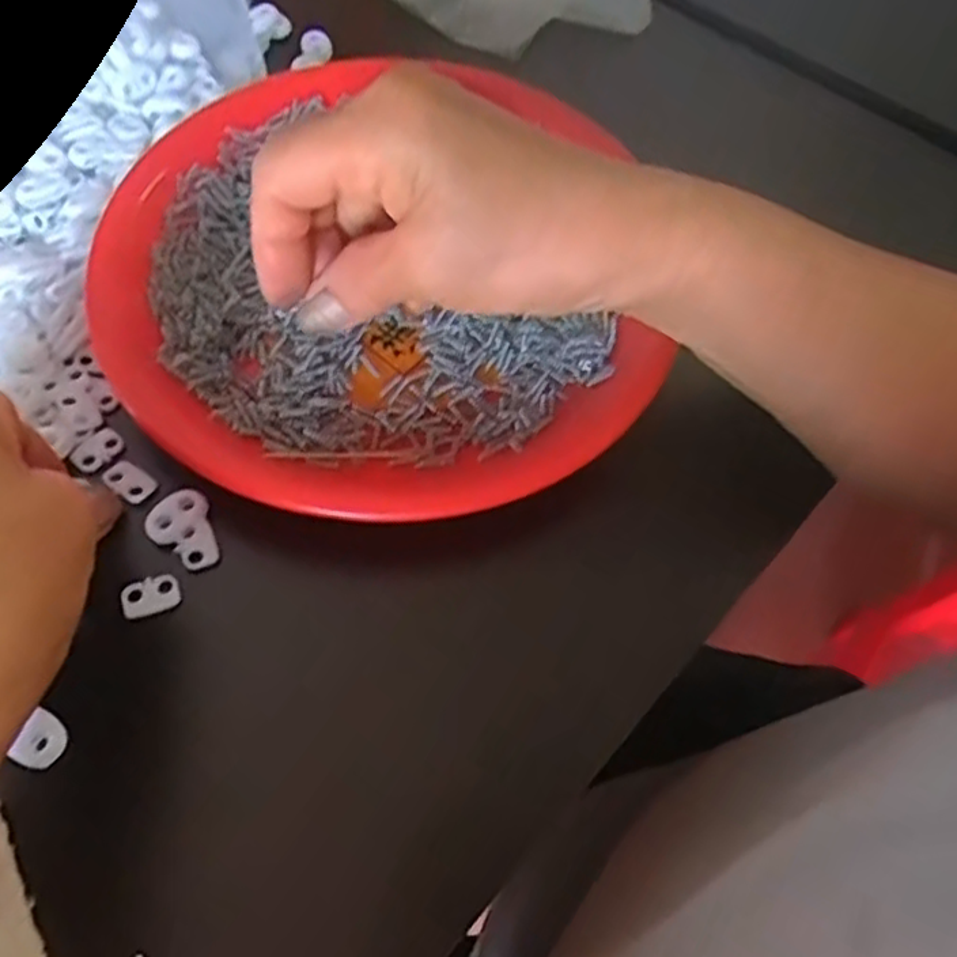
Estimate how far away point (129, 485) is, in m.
0.301
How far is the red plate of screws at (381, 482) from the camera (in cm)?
33.9
